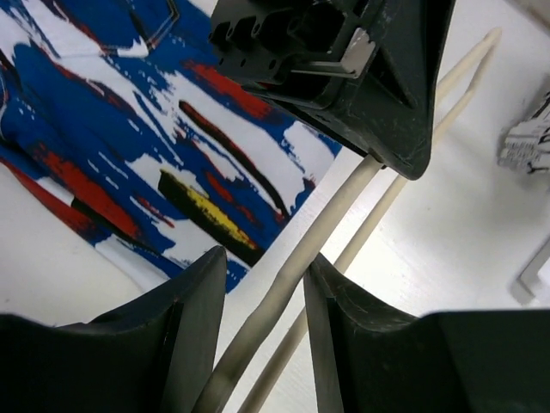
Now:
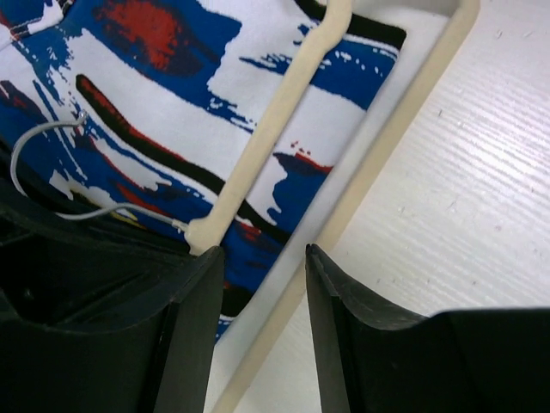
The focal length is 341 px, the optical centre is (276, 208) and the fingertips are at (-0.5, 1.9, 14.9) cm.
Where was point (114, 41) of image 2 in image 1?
[207, 88]
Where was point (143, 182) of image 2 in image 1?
[226, 174]
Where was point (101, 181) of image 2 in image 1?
[195, 168]
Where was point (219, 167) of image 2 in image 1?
[273, 176]
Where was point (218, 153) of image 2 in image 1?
[276, 170]
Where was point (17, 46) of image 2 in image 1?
[106, 60]
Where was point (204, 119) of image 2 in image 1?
[275, 149]
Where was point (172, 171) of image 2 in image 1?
[247, 172]
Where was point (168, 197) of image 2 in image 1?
[238, 187]
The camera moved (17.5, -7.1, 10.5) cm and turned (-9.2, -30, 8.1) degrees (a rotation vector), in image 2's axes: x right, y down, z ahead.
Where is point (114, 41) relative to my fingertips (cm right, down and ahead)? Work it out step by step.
In image 1: (207, 88)
Lens distortion: small
Corrected for the turn = (207, 88) rotated by (9.2, 30, -8.1) degrees = (369, 17)
Shift in x = 369 − 114 = 255 px
Pixels from centre = 369 − 276 = 93 px
Depth = (focal length × move right − pixels from centre × move ahead) ÷ shift = (341 × 17.5 − 93 × 10.5) ÷ 255 = (5967.5 − 976.5) ÷ 255 = 4991 ÷ 255 = 19.6 cm
Right of the camera = (x − centre x) × depth ÷ focal length = (114 − 276) × 19.6 ÷ 341 = -9.3 cm
Down from the camera = (y − centre y) × depth ÷ focal length = (41 − 208) × 19.6 ÷ 341 = -9.6 cm
Offset = (right, down, depth) − fingertips = (-9.3, -9.6, 19.6) − (-0.5, 1.9, 14.9) = (-8.8, -11.5, 4.7) cm
Between the fingers? no
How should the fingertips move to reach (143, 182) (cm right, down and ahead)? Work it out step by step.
In image 1: (226, 174)
Lens distortion: small
Corrected for the turn = (226, 174) rotated by (9.2, 30, -8.1) degrees = (403, 107)
Shift in x = 403 − 143 = 260 px
Pixels from centre = 403 − 276 = 127 px
Depth = (focal length × move right − pixels from centre × move ahead) ÷ shift = (341 × 17.5 − 127 × 10.5) ÷ 260 = (5967.5 − 1333.5) ÷ 260 = 4634 ÷ 260 = 17.8 cm
Right of the camera = (x − centre x) × depth ÷ focal length = (143 − 276) × 17.8 ÷ 341 = -6.9 cm
Down from the camera = (y − centre y) × depth ÷ focal length = (182 − 208) × 17.8 ÷ 341 = -1.4 cm
Offset = (right, down, depth) − fingertips = (-6.9, -1.4, 17.8) − (-0.5, 1.9, 14.9) = (-6.4, -3.3, 2.9) cm
Between the fingers? no
